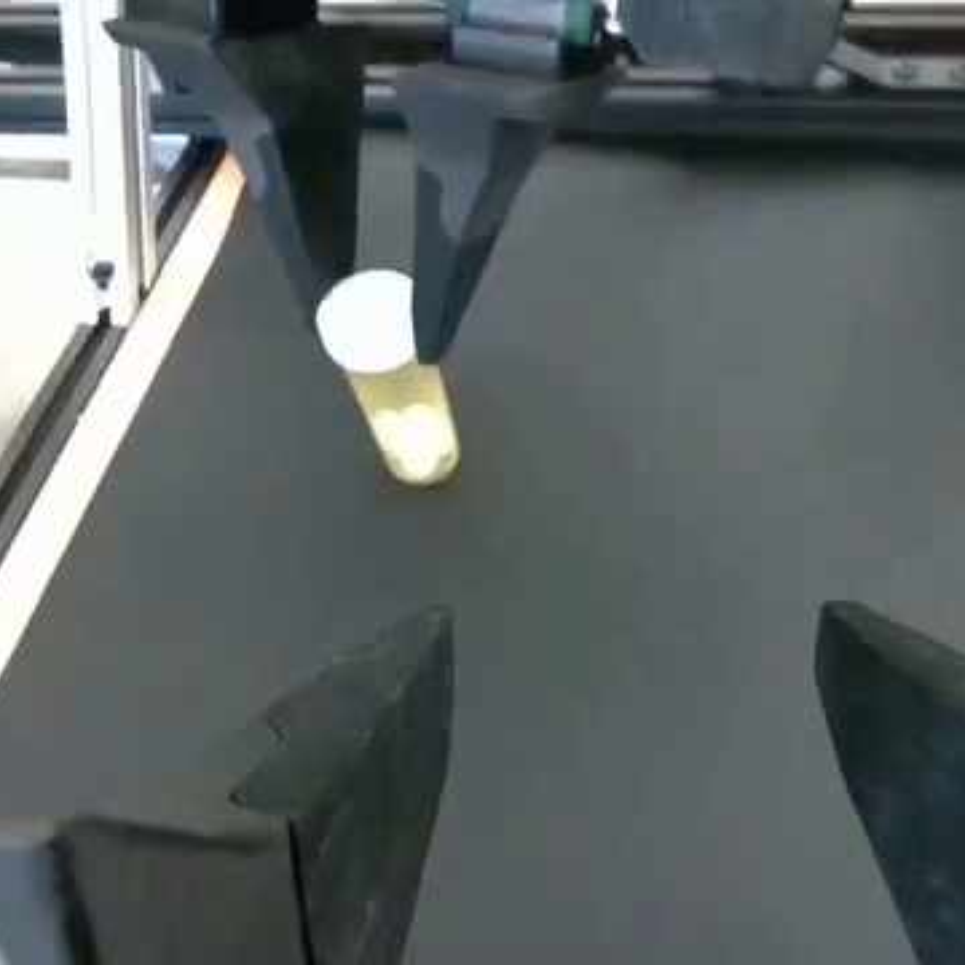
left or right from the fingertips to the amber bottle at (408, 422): left
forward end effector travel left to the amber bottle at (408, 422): 5.3 in
